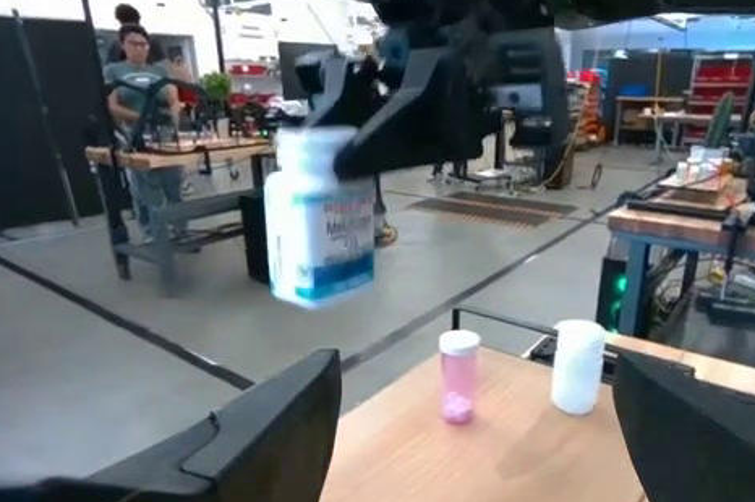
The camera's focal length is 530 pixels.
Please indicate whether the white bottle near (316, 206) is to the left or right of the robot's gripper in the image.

left

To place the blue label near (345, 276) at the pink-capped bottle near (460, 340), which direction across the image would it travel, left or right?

right

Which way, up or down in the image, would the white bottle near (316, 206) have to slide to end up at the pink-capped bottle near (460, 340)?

down

